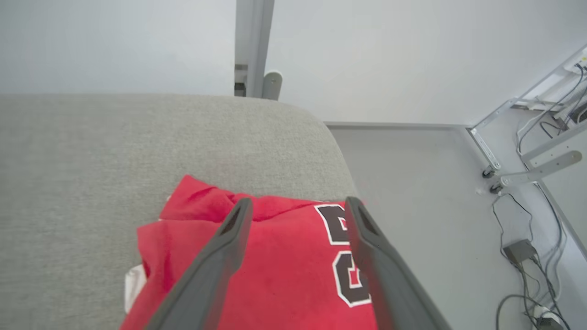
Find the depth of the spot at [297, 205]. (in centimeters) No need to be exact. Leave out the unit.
24

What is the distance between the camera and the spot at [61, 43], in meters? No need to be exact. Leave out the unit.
0.32

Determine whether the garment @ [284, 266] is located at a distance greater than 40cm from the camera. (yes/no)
no

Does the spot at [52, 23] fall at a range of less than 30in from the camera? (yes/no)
yes

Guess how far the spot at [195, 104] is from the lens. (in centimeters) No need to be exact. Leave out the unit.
32

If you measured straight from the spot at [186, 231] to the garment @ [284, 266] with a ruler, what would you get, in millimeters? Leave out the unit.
81

